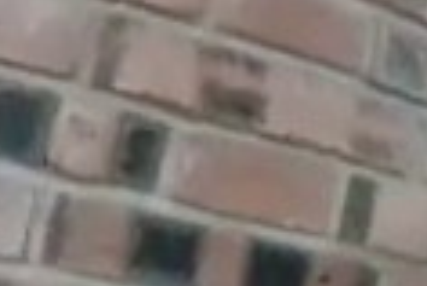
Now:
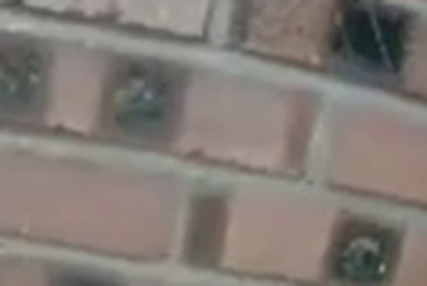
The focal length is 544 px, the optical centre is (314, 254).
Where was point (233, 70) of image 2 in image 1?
[48, 284]
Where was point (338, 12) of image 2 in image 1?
[137, 232]
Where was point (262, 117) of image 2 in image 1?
out of view
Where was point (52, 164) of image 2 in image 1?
out of view
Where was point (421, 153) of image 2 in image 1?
out of view
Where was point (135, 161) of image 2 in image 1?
out of view
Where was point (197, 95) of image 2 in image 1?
out of view
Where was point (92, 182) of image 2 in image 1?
out of view
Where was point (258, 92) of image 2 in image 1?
out of view
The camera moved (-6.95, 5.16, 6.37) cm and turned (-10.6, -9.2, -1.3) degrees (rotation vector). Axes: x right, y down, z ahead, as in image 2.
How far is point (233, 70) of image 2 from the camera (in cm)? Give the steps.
Same point in image 1: (48, 284)
Lens distortion: too large to triangulate
Depth by eye ≈ 27.7 cm
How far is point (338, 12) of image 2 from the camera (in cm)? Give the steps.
Same point in image 1: (137, 232)
Lens distortion: too large to triangulate
Depth by eye ≈ 27.9 cm
